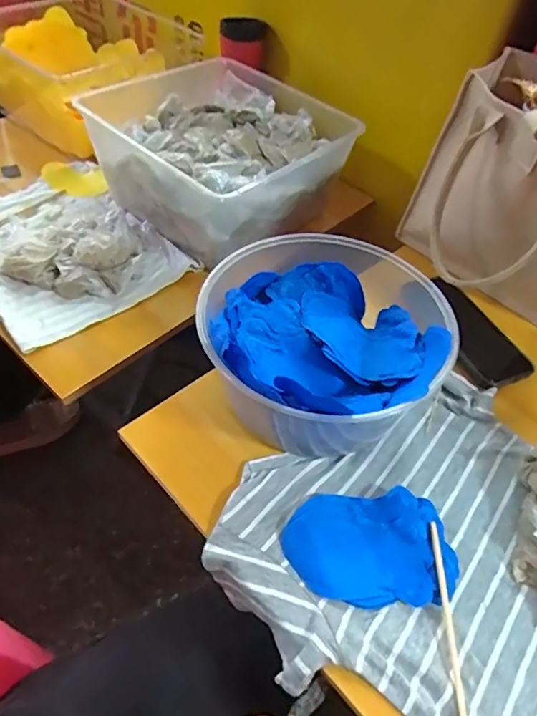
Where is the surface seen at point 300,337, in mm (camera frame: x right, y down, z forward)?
(32, -20, 489)

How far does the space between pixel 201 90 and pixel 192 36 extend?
8.59 inches

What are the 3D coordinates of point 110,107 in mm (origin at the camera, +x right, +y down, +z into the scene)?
(-231, -366, 723)

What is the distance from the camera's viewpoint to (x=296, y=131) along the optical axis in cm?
73.9

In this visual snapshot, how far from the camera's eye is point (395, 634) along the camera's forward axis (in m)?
0.367

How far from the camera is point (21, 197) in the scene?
29.78 inches

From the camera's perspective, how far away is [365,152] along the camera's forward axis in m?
1.189

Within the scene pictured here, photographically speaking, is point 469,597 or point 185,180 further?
point 185,180

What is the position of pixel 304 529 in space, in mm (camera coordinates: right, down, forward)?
(30, 141, 406)

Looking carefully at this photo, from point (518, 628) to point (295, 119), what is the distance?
2.276 feet

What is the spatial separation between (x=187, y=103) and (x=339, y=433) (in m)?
0.621

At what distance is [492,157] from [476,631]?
0.448 metres

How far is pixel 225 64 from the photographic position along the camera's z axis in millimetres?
800

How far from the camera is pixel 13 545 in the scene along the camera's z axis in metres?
0.907

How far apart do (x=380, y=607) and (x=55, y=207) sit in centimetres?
68.5

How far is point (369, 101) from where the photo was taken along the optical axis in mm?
1073

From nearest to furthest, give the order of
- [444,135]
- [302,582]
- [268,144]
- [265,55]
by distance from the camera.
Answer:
[302,582], [444,135], [268,144], [265,55]

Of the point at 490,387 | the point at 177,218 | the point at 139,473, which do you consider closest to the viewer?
the point at 490,387

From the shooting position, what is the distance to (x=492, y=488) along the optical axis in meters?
0.452

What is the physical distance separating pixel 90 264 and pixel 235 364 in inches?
13.11

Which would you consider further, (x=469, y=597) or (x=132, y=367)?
(x=132, y=367)

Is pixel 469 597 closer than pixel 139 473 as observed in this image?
Yes

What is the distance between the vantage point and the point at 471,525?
0.427 metres
